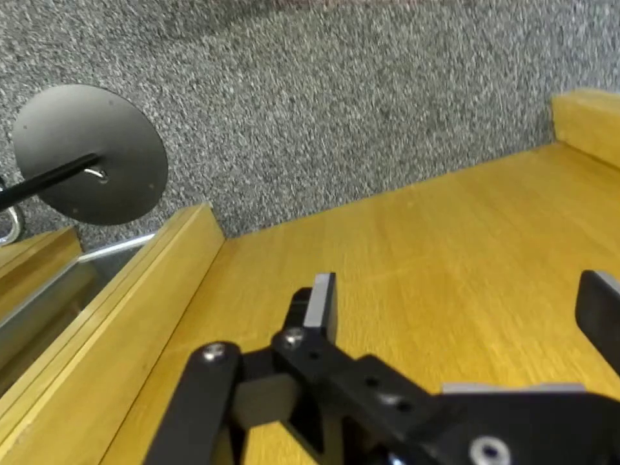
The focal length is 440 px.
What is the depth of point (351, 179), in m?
1.156
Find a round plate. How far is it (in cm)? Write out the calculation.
Location: (77, 121)
Endpoints: (15, 154), (165, 154)
Size in pixels = 165 − 15 = 150 px
Physical size ≈ 35.4 cm
Distance = focal length × physical size / size in pixels = 440 × 35.4 / 150 = 103.8 cm
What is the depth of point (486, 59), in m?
1.060
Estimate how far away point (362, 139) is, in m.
1.118
